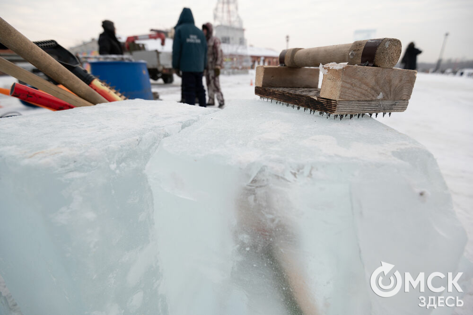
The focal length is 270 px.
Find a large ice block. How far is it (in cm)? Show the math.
Location: (297, 214)
Edge pixels: (155, 209), (460, 226)
Size in the image = sqrt((460 - 155)**2 + (226 - 209)**2) = 305 px
Real size ~ 55.0 cm
Distance = focal length * real size / size in the image = 270 * 55.0 / 305 = 48.7 cm
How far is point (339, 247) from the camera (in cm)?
45.6
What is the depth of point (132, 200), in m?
0.520
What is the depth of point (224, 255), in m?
0.502
